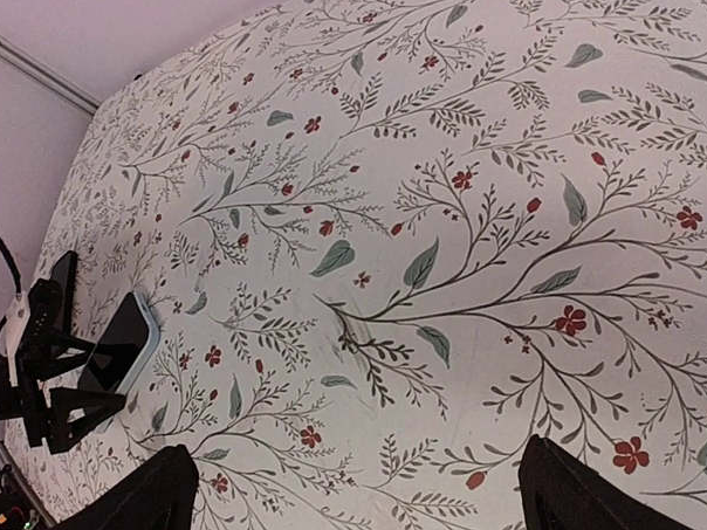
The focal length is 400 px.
Guess how far the phone at (121, 345) is from the lens. Report lengths in cm.
=> 33.8 cm
camera to the point at (166, 186) distance pls
Report lengths in cm.
=> 39.8 cm
From the camera, how far is the point at (146, 312)? Report lengths in cm.
=> 34.0 cm
How far would I have to move to get from the point at (681, 323) to the phone at (121, 345) in a straight line? Report lengths in cm.
=> 43.5 cm
